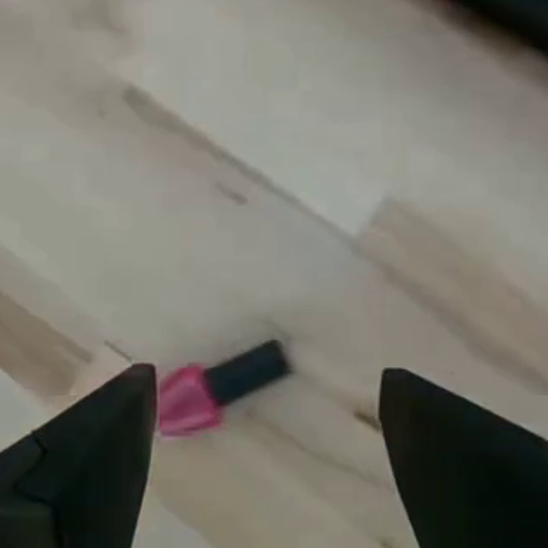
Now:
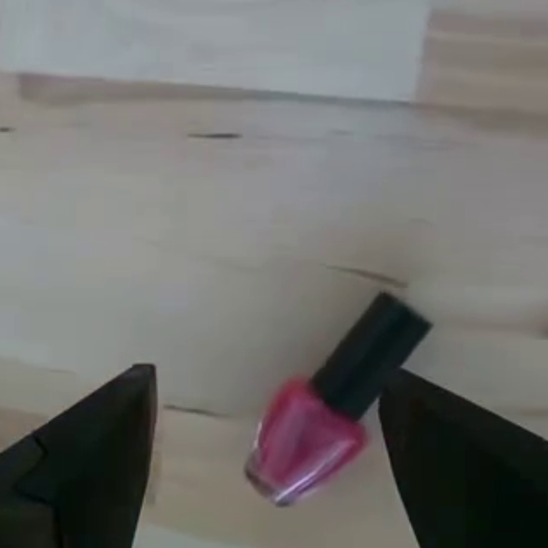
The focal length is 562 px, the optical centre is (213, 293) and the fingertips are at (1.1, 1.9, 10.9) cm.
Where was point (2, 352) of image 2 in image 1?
[19, 252]
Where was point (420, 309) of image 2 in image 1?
[291, 361]
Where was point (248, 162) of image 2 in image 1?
[241, 222]
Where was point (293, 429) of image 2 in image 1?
[180, 394]
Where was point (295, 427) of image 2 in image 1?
[181, 393]
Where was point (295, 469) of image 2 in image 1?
[167, 419]
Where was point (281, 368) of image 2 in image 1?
[187, 355]
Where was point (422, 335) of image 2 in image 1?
[282, 377]
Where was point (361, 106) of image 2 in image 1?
[325, 227]
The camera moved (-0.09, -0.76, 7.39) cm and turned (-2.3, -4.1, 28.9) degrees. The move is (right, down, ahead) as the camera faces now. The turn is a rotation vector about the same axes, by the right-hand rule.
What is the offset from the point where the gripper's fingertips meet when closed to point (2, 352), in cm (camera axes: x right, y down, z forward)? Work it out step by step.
Same point in image 1: (19, 252)
Lens distortion: small
With the camera's turn undone = (19, 252) rotated by (2.3, 4.1, -28.9) degrees = (60, 318)
Shift in x = 60 - 2 = 58 px
Pixels from centre = 60 - 213 = -153 px
Depth = (focal length * move right - pixels from centre * move ahead) / shift = (562 * (-0.09) - (-153) * 7.39) / 58 = (-50.58 - (-1130.67)) / 58 = 1080.09 / 58 = 18.6 cm
Right of the camera = (x - centre x) * depth / focal length = (2 - 213) * 18.6 / 562 = -7.0 cm
Down from the camera = (y - centre y) * depth / focal length = (352 - 293) * 18.6 / 562 = 2.0 cm
From the fingertips = (right, down, depth) - fingertips = (-7.0, 2.0, 18.6) - (1.1, 1.9, 10.9) = (-8.1, 0.1, 7.7) cm
Between the fingers? no
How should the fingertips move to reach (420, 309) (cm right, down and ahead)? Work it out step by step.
Same point in image 1: (291, 361)
Lens distortion: small
With the camera's turn undone = (291, 361) rotated by (2.3, 4.1, -28.9) degrees = (349, 283)
Shift in x = 349 - 420 = -71 px
Pixels from centre = 349 - 213 = 136 px
Depth = (focal length * move right - pixels from centre * move ahead) / shift = (562 * (-0.09) - 136 * 7.39) / (-71) = (-50.58 - 1005.04) / (-71) = -1055.62 / (-71) = 14.9 cm
Right of the camera = (x - centre x) * depth / focal length = (420 - 213) * 14.9 / 562 = 5.5 cm
Down from the camera = (y - centre y) * depth / focal length = (309 - 293) * 14.9 / 562 = 0.4 cm
From the fingertips = (right, down, depth) - fingertips = (5.5, 0.4, 14.9) - (1.1, 1.9, 10.9) = (4.4, -1.5, 4.0) cm
Between the fingers? no
